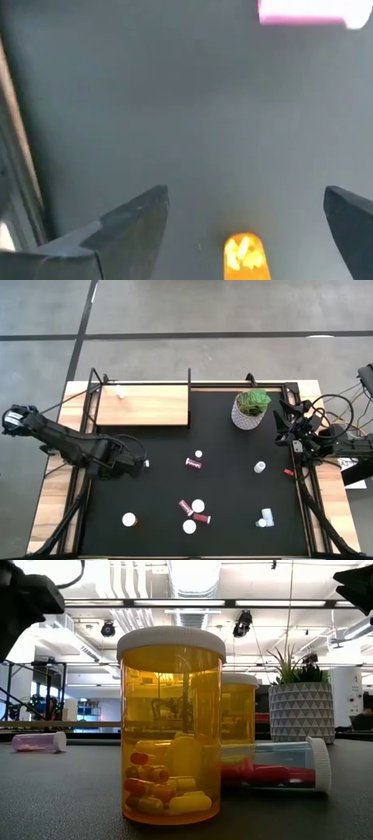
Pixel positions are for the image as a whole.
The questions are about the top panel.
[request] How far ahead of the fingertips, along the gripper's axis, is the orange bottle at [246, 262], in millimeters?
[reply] Roughly 87 millimeters
